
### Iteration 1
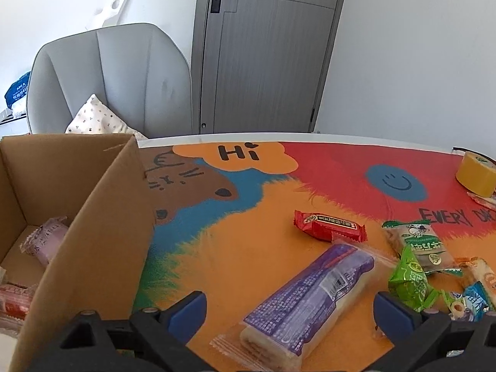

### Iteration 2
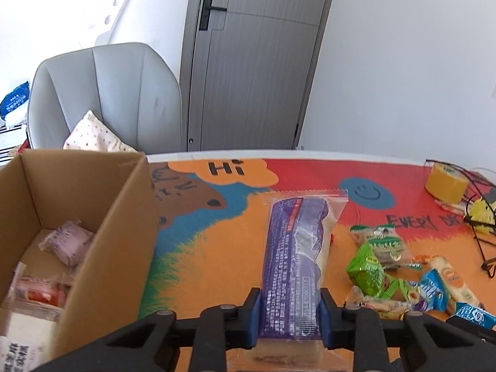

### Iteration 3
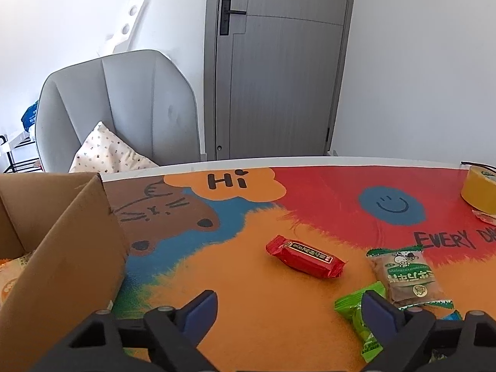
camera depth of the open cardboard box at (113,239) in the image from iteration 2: 5.7 inches
